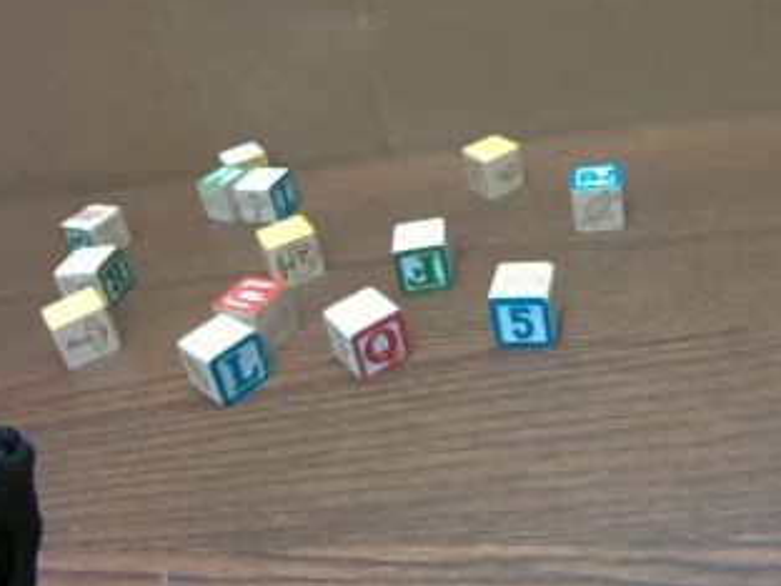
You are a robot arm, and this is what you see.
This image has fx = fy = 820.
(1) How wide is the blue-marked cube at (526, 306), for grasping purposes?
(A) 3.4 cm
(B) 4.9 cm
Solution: A
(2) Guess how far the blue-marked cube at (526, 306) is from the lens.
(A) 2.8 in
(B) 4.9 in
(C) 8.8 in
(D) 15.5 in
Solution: D
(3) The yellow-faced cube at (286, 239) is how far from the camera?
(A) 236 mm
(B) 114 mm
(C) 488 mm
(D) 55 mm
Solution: C
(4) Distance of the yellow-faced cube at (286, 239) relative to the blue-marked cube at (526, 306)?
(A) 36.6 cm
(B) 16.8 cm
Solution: B
